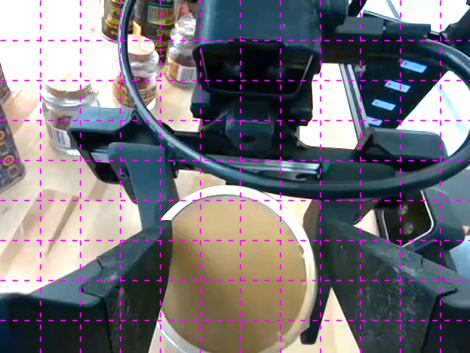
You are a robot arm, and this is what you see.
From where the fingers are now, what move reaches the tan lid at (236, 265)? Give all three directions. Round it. Left by 0cm, down by 1cm, back by 1cm.
